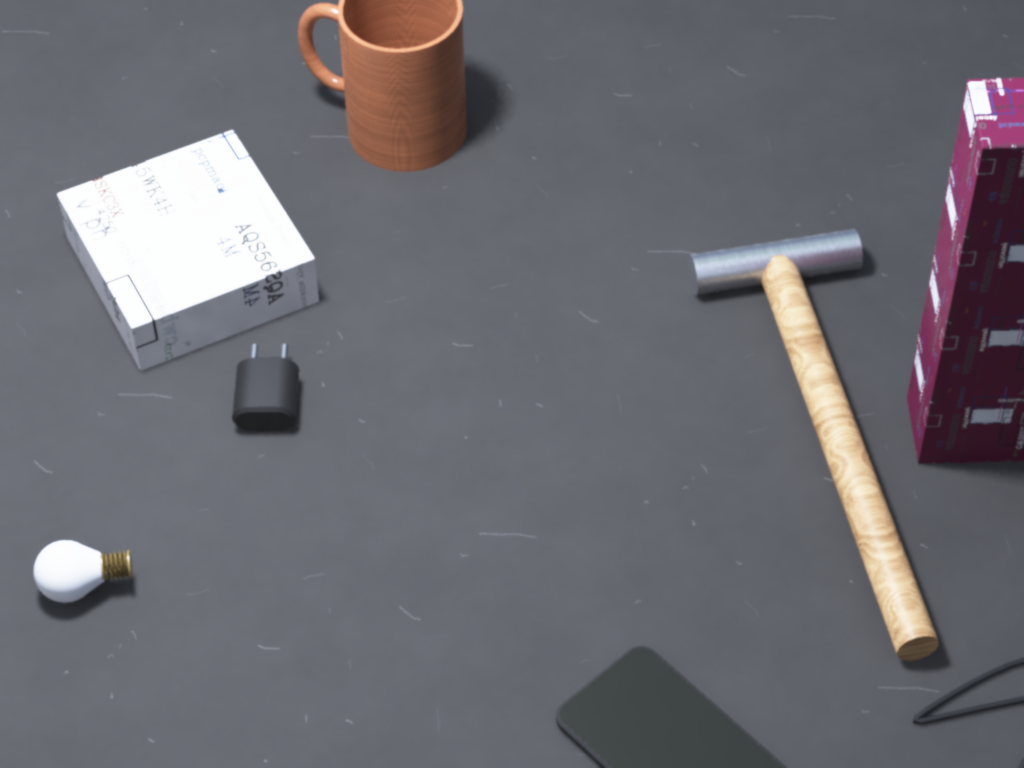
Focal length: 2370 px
From the bulb at (77,570) to the hammer at (829,409) it is 0.46 m.
The camera is separated from the bulb at (77,570) by 1.37 m.
The picture puts the box at (188,249) at a depth of 1.51 m.
